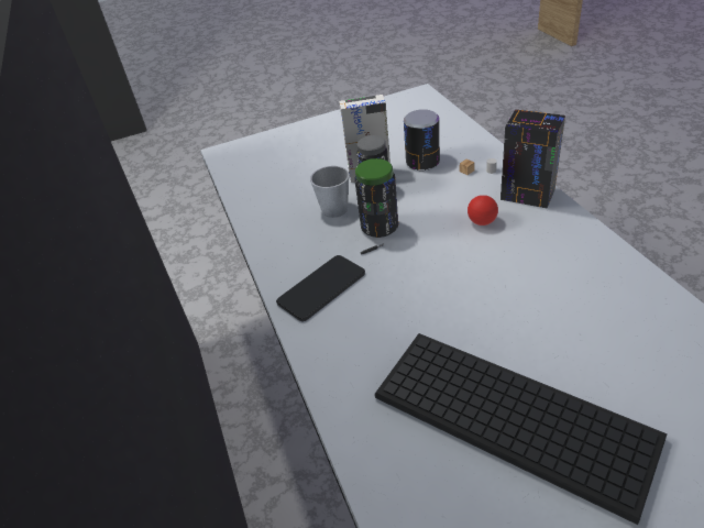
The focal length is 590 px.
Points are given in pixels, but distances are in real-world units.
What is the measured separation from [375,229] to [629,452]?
1.844ft

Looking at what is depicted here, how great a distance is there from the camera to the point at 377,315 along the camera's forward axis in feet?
3.203

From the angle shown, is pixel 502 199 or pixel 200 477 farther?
pixel 502 199

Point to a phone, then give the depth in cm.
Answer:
(320, 287), 102.8 cm

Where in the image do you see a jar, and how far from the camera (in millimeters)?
(376, 197), 1056 millimeters

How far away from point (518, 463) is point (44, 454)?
570 mm

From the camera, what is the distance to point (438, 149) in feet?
4.125

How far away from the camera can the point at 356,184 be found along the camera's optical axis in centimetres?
106.2

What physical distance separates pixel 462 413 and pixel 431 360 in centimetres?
9.7

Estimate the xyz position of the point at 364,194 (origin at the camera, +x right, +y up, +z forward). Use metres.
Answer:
(0.023, 0.125, 1.058)

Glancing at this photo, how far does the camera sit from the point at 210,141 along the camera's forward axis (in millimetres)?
2801

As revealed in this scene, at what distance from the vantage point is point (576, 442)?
0.751m

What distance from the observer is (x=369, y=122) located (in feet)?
3.882

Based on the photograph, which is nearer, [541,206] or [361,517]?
[361,517]

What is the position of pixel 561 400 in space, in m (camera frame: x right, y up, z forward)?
(0.282, -0.184, 0.799)

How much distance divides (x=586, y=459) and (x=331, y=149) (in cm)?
89.4

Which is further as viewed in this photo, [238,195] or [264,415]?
[264,415]

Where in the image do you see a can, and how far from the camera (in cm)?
[421,140], 122.2 cm

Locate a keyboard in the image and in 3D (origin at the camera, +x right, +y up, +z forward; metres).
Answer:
(528, 425), at (0.231, -0.211, 0.777)

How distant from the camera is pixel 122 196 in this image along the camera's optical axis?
122.1 centimetres

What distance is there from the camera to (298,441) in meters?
1.547
